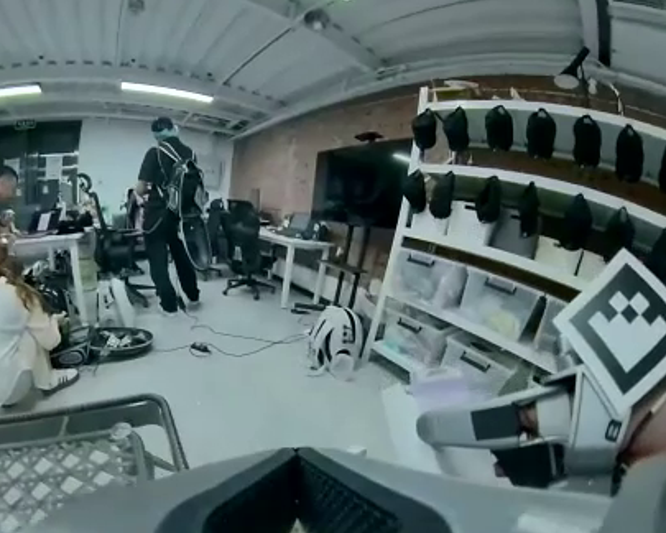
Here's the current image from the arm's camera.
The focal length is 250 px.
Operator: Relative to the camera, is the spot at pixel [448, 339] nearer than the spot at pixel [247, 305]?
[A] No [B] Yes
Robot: B
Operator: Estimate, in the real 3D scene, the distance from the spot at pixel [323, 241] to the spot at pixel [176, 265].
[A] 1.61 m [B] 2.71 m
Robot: A
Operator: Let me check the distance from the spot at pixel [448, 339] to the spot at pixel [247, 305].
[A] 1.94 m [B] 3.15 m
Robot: A
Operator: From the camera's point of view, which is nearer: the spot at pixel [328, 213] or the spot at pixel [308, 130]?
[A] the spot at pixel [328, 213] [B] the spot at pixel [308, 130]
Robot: A
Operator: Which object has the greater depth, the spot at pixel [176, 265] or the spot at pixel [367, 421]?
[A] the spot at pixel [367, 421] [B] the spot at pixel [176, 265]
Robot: B
